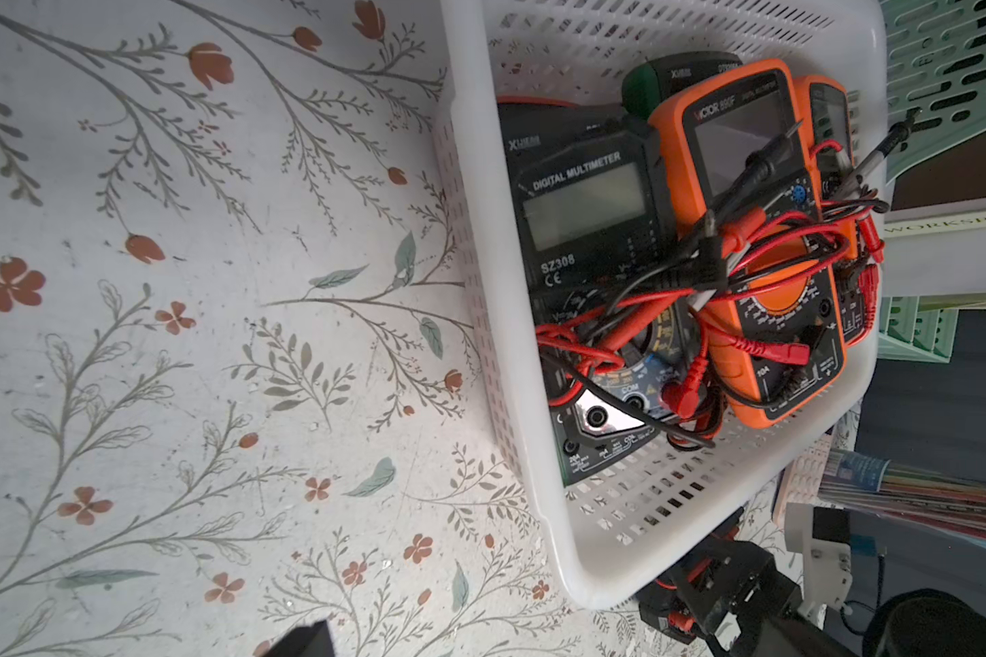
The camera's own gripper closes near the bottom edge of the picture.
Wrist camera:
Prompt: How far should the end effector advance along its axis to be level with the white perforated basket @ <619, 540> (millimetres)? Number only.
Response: 122

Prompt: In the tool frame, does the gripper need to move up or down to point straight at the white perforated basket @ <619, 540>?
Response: down

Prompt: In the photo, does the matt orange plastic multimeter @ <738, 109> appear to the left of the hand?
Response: no

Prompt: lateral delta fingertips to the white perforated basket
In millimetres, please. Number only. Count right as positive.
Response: +43

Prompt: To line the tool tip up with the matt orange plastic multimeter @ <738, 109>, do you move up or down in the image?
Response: up

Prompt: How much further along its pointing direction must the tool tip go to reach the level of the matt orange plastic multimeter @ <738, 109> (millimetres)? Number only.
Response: 196

